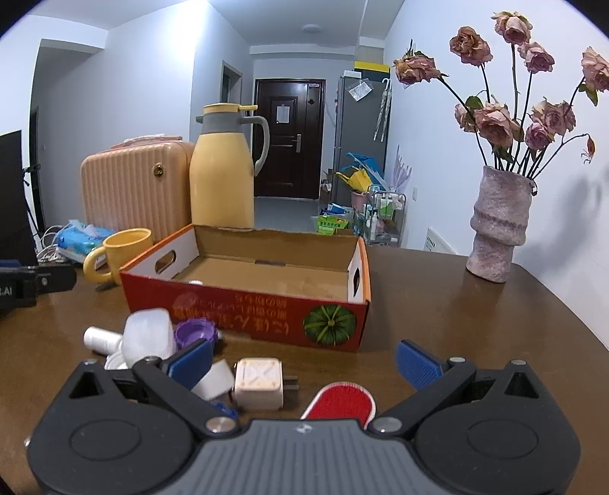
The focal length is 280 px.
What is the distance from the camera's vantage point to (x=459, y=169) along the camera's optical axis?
3.608ft

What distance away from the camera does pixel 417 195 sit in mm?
1718

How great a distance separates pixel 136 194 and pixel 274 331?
453 mm

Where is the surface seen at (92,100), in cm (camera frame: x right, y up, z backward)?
(-252.9, 207.1, -213.5)

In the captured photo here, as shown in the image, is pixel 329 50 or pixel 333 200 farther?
pixel 329 50

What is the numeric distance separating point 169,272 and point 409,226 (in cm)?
173.2

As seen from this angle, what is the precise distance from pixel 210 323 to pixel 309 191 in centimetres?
448.4

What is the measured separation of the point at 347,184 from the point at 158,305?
105.09 inches

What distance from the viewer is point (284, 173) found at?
176.45 inches

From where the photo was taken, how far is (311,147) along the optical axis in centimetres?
426.9

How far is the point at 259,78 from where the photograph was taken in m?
3.81

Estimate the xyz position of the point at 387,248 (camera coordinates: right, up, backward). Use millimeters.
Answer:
(194, 63, -652)

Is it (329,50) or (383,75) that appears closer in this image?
(383,75)

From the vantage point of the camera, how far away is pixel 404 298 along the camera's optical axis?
1.457 ft

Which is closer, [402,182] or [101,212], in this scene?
[101,212]

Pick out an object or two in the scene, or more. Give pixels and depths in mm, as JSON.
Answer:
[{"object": "counter", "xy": [438, 305], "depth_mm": 428}]

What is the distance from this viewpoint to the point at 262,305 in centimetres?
30.5

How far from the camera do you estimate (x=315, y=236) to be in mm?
497
